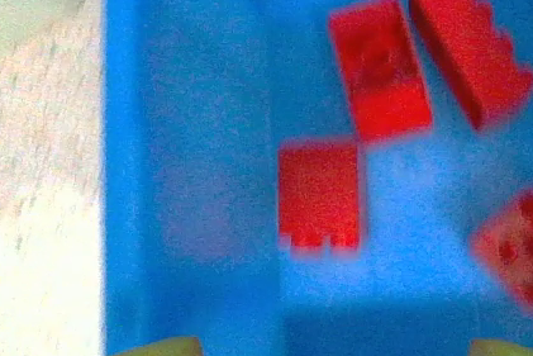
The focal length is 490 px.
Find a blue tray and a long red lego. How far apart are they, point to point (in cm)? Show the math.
Blue tray: pixel (334, 352), depth ≈ 21.2 cm
Long red lego: pixel (472, 55), depth ≈ 18.7 cm
Offset in the image plane ≈ 13.2 cm
Depth offset = 21.2 - 18.7 = 2.5 cm
Straight-line distance = √(offset in the image plane² + depth offset²) = √(13.2² + 2.5²) = 13.4 cm
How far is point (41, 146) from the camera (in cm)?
25.8
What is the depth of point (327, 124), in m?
0.226
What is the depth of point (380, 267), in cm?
21.3
